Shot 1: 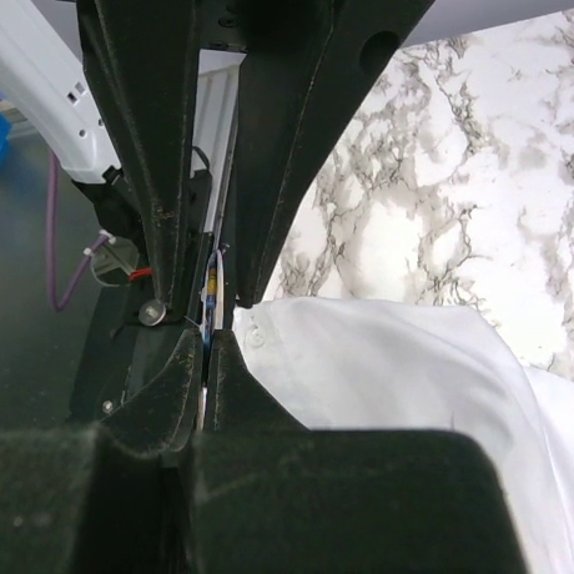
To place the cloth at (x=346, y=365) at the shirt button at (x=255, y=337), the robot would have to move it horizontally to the left in the image.
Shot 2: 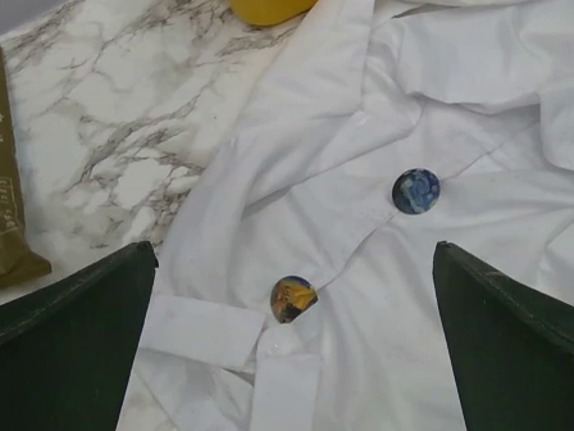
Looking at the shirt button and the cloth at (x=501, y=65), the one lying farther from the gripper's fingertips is the cloth.
